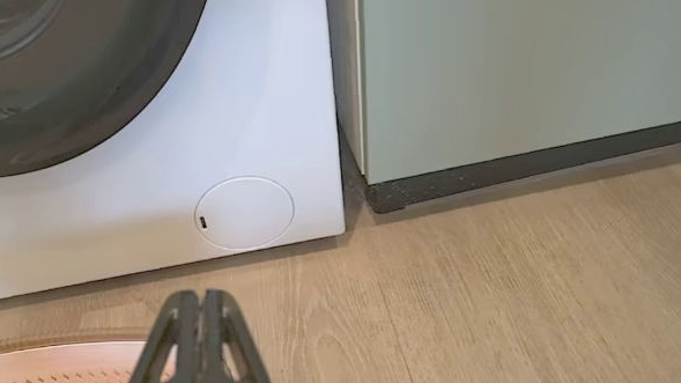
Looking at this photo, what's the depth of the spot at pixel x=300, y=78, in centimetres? 55.3 centimetres
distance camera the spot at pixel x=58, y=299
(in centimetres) 67.8 centimetres
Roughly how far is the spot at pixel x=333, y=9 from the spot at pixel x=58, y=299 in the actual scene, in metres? 0.485 metres
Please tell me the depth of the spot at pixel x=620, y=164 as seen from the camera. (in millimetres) 810 millimetres
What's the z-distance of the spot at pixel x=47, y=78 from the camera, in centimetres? 45.6 centimetres
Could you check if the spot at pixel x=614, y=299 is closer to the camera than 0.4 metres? No
